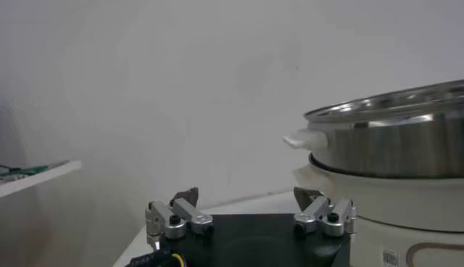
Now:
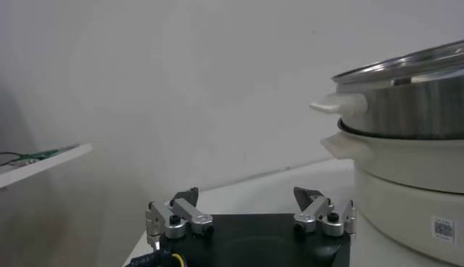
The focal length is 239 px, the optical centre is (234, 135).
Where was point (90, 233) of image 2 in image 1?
[72, 249]
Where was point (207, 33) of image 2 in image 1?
[199, 61]
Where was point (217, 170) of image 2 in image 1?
[202, 191]
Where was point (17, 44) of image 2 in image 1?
[19, 62]
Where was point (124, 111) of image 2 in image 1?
[116, 130]
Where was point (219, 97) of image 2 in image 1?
[207, 121]
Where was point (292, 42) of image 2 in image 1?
[278, 74]
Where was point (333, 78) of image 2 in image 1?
[305, 115]
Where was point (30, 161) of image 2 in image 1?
[19, 176]
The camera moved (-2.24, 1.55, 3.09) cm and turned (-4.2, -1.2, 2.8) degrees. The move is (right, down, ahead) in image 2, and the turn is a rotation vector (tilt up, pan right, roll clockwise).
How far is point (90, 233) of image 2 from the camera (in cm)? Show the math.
Same point in image 1: (72, 249)
Lens distortion: small
With the camera's turn undone = (72, 249) rotated by (4.2, 1.2, -2.8) degrees = (89, 234)
Shift in x = 89 - 90 = -1 px, too small to triangulate
Depth ≈ 69.7 cm
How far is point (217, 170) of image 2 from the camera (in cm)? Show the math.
Same point in image 1: (202, 191)
Lens distortion: small
With the camera's turn undone = (202, 191) rotated by (4.2, 1.2, -2.8) degrees = (210, 174)
Shift in x = 210 - 217 = -7 px, too small to triangulate
Depth ≈ 64.8 cm
